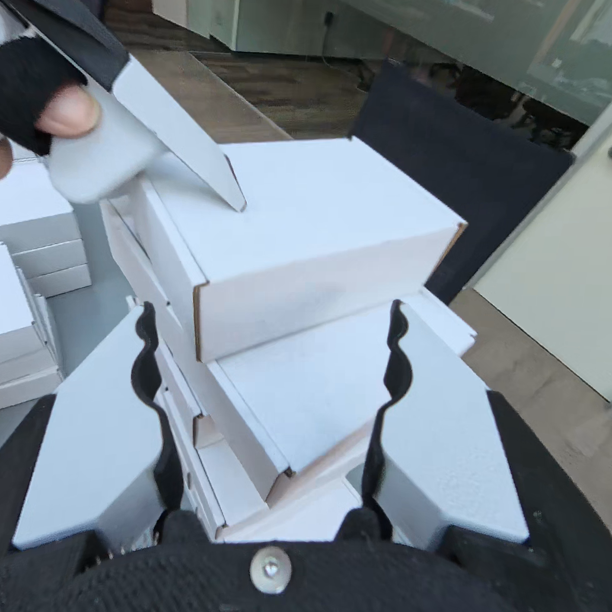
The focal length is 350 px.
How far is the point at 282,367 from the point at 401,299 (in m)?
0.100

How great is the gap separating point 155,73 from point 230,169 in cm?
398.7

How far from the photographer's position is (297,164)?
0.205 meters

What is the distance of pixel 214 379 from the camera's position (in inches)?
6.12

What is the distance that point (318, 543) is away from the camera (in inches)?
2.01

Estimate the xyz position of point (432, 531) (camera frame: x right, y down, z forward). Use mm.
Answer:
(22, 41, 62)

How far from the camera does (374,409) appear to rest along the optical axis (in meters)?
0.169

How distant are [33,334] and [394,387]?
445 millimetres

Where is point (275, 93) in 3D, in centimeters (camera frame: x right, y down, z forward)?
(-33.6, -217.3, 373.4)

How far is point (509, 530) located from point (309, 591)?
36mm

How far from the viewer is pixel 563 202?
1833 millimetres

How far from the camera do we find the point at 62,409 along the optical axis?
0.249ft

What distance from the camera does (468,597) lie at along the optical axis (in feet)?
0.154

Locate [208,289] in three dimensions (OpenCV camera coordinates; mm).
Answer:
(-37, -5, 128)

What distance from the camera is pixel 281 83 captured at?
3948mm

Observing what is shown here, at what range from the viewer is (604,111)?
1581 millimetres
